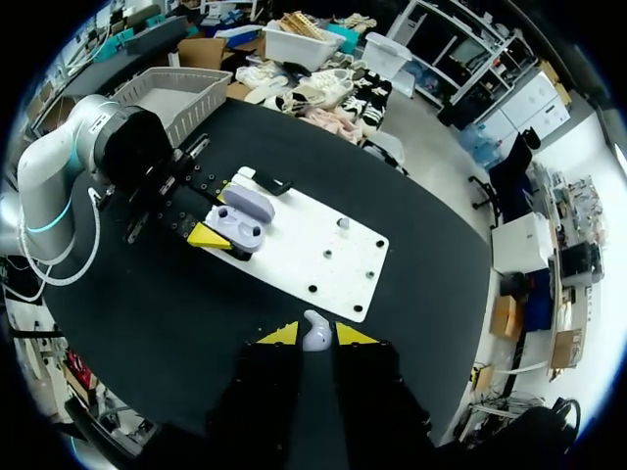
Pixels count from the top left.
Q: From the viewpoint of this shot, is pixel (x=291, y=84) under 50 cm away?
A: No
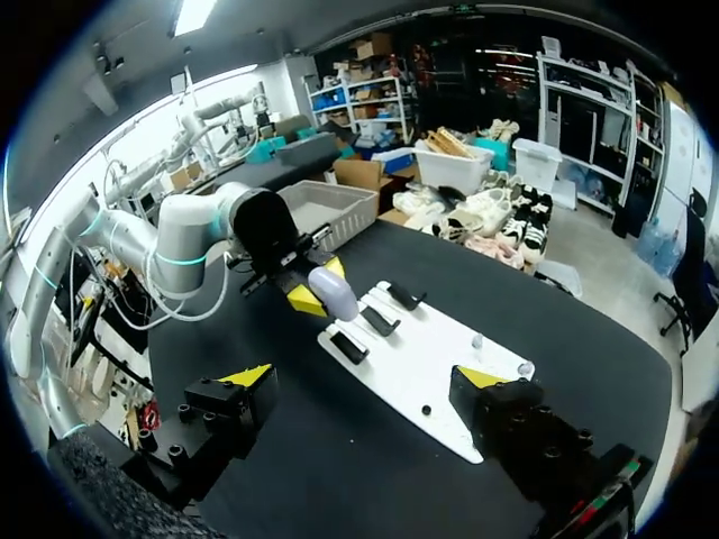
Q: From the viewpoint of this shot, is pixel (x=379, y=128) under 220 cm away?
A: No
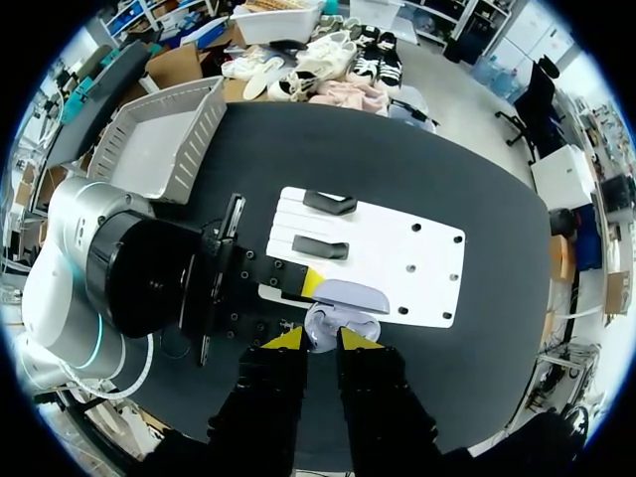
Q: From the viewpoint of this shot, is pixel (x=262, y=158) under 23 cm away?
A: No
